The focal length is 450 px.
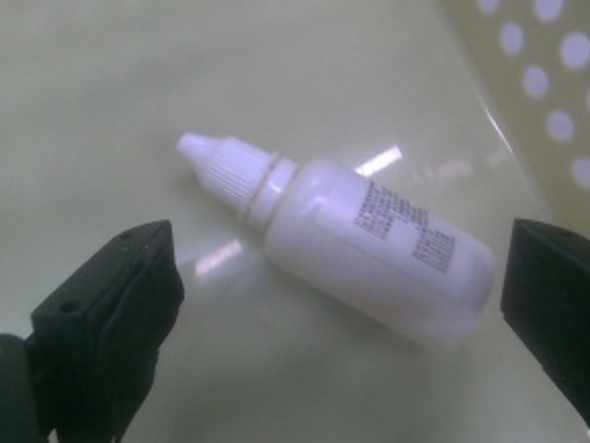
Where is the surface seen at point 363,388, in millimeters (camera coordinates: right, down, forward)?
(20, 48, 127)

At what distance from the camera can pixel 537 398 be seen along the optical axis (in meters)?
0.132

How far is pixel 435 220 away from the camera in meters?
0.111

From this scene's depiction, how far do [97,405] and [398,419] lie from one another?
0.089 metres

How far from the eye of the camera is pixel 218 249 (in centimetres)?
12.8

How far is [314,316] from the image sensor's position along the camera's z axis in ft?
0.421

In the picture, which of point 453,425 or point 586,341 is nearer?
point 586,341

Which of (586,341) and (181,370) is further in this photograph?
(181,370)

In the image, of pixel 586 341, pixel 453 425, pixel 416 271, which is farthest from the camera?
pixel 453 425

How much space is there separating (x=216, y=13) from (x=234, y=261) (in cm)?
7.9

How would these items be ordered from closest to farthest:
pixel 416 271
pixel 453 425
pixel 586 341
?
pixel 586 341
pixel 416 271
pixel 453 425

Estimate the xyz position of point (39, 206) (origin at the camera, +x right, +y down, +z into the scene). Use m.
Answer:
(-0.071, -0.004, 0.123)

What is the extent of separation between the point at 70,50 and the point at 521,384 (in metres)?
0.168

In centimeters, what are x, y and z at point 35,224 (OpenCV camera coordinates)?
(-7.1, 0.1, 12.2)

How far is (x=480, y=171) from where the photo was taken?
143 millimetres

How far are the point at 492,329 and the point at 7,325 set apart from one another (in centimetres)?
13.7

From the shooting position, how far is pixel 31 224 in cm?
12.2

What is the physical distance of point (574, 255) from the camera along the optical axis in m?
0.077

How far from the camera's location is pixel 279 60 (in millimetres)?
140

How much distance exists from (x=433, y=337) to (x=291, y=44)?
0.322ft

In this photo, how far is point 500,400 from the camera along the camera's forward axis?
0.131m

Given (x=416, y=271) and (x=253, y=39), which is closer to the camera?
(x=416, y=271)

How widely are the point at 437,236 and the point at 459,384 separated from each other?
0.050 metres
